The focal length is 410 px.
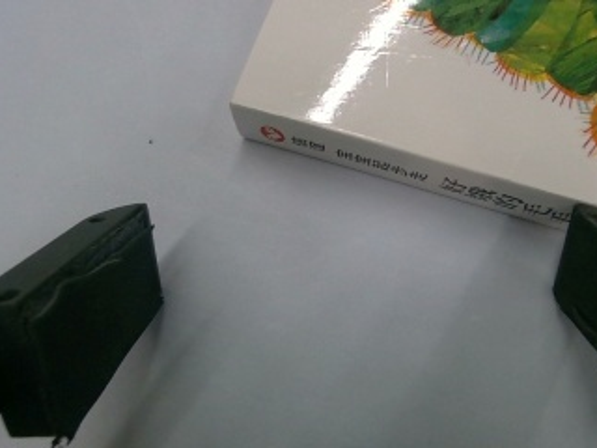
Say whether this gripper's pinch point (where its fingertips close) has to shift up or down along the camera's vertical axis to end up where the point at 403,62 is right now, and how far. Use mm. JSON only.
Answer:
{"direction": "up", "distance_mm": 35}

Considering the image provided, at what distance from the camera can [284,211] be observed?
4.03 inches

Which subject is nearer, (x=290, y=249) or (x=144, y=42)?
(x=290, y=249)

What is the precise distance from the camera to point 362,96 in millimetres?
94

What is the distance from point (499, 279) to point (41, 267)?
0.09 m

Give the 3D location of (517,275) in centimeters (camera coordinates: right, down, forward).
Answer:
(5.2, 1.2, 9.2)

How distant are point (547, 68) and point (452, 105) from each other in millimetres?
26

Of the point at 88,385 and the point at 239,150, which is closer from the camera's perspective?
the point at 88,385

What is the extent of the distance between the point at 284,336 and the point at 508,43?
88mm

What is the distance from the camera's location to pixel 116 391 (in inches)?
3.54

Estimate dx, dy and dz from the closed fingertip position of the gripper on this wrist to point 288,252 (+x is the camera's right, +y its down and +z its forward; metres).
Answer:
(-0.016, 0.012, -0.009)

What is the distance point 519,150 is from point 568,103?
18 millimetres

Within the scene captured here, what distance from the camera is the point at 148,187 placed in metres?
0.11

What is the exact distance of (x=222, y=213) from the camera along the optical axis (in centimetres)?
10.4

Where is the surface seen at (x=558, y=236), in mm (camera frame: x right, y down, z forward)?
(64, 3, 94)

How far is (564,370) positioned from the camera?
83mm

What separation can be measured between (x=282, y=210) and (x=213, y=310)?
29 mm

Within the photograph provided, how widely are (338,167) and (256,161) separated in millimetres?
22

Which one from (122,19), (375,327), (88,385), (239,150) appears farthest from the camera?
(122,19)

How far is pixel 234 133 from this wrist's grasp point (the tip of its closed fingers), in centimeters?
3.8

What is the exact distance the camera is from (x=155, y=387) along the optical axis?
8.9 cm

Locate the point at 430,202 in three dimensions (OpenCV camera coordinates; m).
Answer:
(0.033, -0.005, 0.100)

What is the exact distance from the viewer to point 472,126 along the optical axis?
89 millimetres

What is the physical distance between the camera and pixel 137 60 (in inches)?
4.93

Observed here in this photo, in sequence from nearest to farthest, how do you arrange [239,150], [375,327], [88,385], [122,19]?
[88,385], [375,327], [239,150], [122,19]

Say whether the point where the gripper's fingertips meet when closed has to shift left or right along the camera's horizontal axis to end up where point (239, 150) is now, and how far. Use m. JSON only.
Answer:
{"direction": "left", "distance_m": 0.029}
